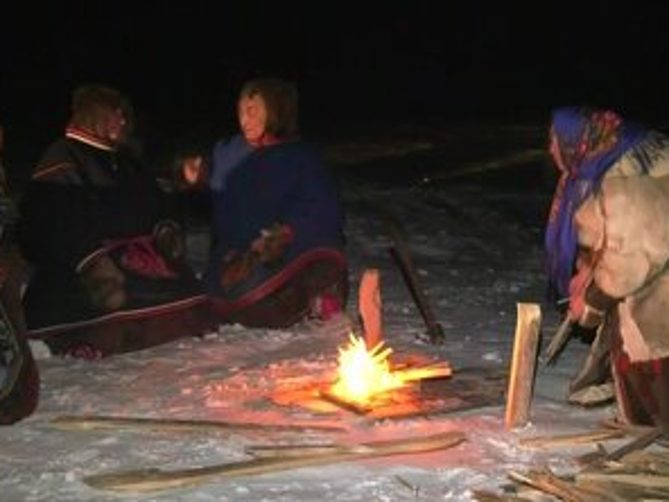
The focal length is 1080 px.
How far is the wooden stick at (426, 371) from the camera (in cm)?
534.4
